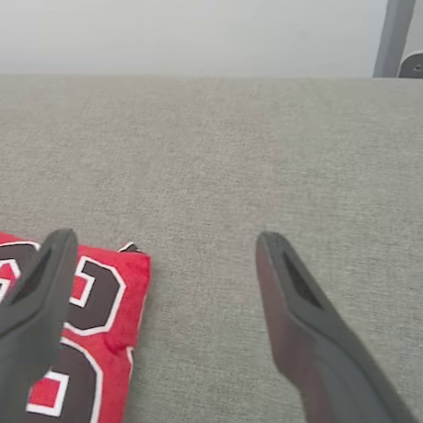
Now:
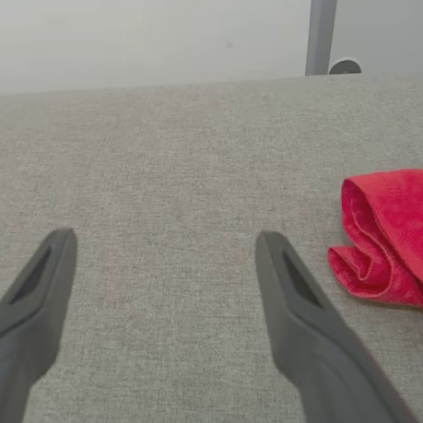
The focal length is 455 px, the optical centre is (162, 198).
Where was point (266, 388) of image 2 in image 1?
[293, 405]
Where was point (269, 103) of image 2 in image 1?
[331, 110]
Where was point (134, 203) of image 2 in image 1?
[187, 207]
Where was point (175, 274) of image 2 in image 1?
[220, 284]
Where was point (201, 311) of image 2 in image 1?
[240, 324]
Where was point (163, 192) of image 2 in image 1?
[216, 198]
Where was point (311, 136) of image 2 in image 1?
[369, 152]
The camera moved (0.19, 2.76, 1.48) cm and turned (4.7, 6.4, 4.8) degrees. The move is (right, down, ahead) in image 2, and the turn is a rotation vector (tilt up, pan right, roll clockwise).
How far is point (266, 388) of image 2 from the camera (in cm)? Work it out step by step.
Match in image 1: (293, 405)
Lens distortion: small
Corrected for the turn = (293, 405) rotated by (-4.7, -6.4, -4.8) degrees = (262, 435)
Shift in y = 435 − 388 = 47 px
Pixels from centre = 435 − 198 = 237 px
Depth = (focal length × move down − pixels from centre × move ahead) / shift = (455 × 2.76 − 237 × 1.48) / 47 = (1255.8 − 350.76) / 47 = 905.04 / 47 = 19.3 cm
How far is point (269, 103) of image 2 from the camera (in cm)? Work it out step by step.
Match in image 1: (331, 110)
Lens distortion: small
Corrected for the turn = (331, 110) rotated by (-4.7, -6.4, -4.8) degrees = (268, 139)
Shift in y = 139 − 103 = 36 px
Pixels from centre = 139 − 198 = -59 px
Depth = (focal length × move down − pixels from centre × move ahead) / shift = (455 × 2.76 − (-59) × 1.48) / 36 = (1255.8 − (-87.32)) / 36 = 1343.12 / 36 = 37.3 cm
